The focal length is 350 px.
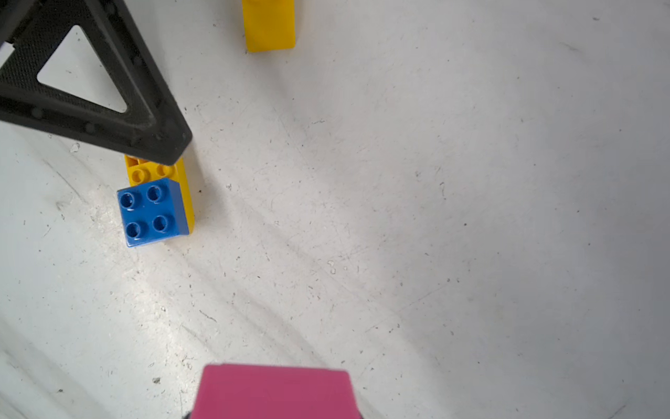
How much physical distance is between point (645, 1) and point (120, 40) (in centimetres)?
31.3

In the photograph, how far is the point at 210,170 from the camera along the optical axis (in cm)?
22.8

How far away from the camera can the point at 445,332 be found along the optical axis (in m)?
0.242

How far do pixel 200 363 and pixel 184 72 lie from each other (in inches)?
7.23

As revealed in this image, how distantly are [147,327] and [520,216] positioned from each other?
0.253m

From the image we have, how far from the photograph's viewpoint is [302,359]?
229mm

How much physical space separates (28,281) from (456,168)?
0.975ft

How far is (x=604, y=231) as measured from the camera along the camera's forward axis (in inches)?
10.18

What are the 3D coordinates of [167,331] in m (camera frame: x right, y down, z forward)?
(-0.113, 0.077, 0.218)

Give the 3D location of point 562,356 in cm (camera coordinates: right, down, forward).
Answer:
(14.0, 8.8, 25.1)

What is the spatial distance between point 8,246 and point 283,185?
0.196 meters

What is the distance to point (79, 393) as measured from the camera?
0.682 feet

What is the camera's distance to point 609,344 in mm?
255

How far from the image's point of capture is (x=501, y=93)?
0.836 ft

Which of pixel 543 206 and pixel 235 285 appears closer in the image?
pixel 235 285

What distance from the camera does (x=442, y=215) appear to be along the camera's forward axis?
0.807ft

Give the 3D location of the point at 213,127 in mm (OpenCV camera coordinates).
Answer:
(-83, -51, 230)

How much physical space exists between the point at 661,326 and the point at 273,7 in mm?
304

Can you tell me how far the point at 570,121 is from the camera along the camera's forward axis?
25.9cm

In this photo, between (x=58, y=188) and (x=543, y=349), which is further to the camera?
(x=543, y=349)

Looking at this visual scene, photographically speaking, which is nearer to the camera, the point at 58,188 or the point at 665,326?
the point at 58,188
